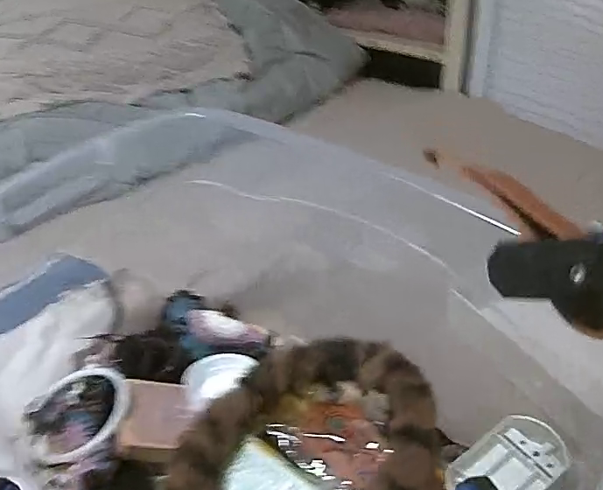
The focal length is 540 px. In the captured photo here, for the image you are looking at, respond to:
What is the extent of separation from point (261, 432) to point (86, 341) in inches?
8.09

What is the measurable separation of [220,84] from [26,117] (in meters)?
0.272

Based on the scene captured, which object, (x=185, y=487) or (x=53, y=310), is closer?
(x=185, y=487)

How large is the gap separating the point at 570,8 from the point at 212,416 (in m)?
0.945

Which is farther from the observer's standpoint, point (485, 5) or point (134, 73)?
point (485, 5)

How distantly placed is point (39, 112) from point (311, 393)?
0.519m

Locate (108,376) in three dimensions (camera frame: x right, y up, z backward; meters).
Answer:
(-0.126, -0.085, -0.328)

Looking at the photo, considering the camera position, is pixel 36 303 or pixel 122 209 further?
pixel 122 209

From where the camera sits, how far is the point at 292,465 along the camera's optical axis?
0.282 m

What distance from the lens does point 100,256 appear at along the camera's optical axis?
584mm

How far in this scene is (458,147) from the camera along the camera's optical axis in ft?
2.609

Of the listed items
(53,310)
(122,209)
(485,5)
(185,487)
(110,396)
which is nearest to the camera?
(185,487)

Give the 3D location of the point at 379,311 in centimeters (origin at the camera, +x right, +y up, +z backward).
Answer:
(7.7, -6.4, -52.3)

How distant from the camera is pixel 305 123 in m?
0.783

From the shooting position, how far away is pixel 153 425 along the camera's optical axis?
30.0 cm

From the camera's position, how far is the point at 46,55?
66.5 centimetres

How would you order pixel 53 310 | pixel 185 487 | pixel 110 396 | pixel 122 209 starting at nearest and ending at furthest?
pixel 185 487 → pixel 110 396 → pixel 53 310 → pixel 122 209

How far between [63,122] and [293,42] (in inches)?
15.22

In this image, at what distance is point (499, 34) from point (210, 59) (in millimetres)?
563

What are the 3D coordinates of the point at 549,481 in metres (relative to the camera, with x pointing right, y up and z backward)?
(0.136, -0.119, -0.244)

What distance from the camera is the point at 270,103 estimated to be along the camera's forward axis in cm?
74.3

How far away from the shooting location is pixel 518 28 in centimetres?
91.0

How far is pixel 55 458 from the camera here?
11.82 inches
